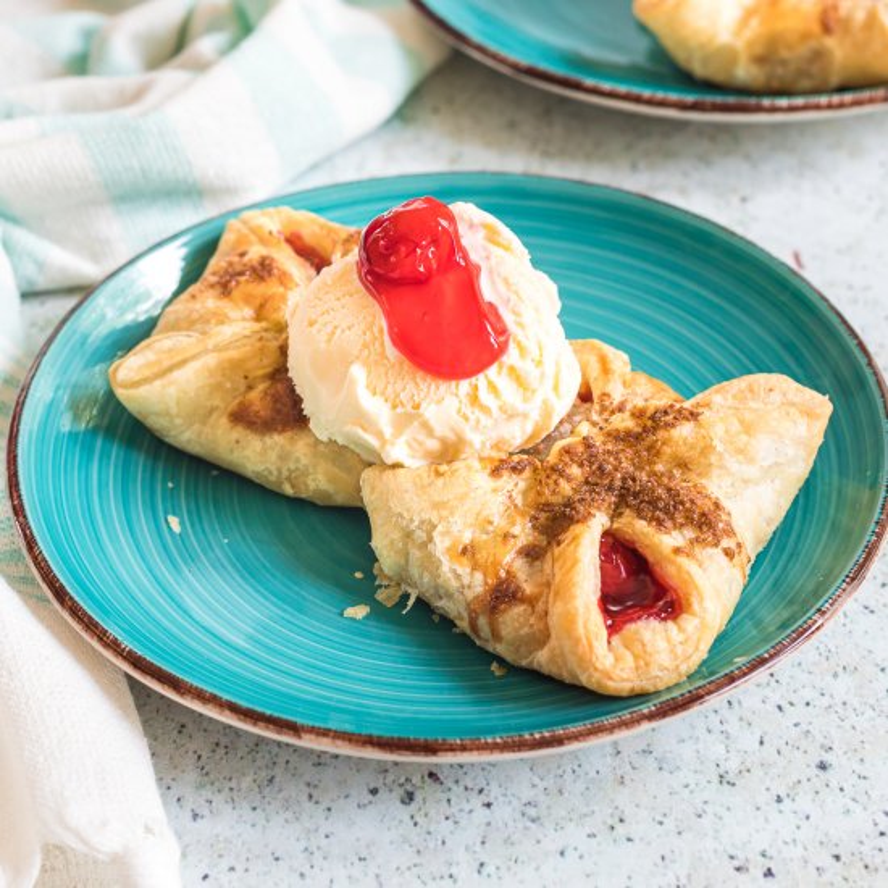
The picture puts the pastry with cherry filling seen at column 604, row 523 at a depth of 16.7 inches.
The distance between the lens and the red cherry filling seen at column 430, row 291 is 17.4 inches.
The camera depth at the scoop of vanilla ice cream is 17.6 inches.
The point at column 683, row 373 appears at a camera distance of 20.0 inches.
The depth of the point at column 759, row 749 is 16.9 inches.
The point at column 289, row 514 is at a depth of 18.7 inches.
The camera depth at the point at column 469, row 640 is 17.2 inches.
